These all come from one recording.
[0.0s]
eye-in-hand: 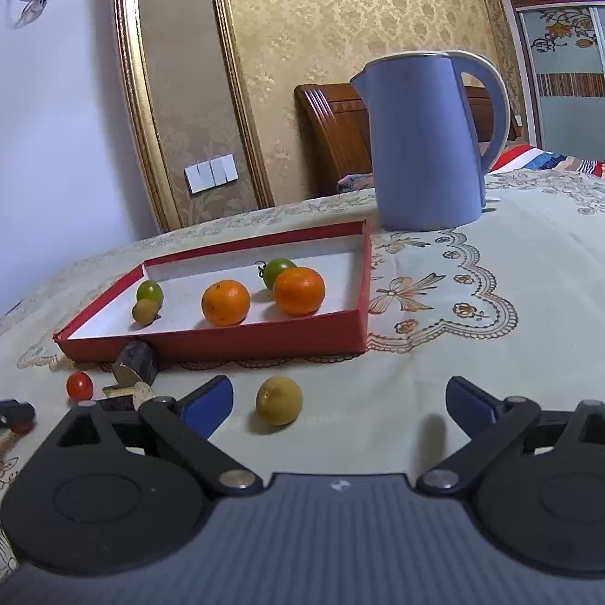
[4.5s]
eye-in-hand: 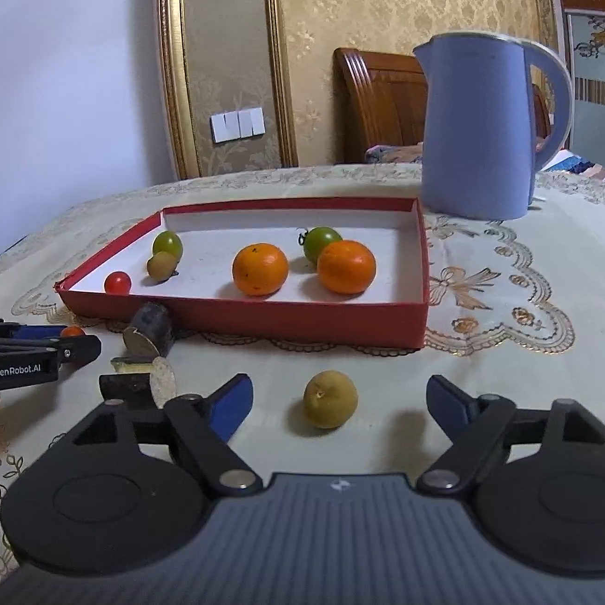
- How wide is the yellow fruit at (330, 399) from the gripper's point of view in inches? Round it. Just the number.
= 1
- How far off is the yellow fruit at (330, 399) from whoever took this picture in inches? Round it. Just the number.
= 6
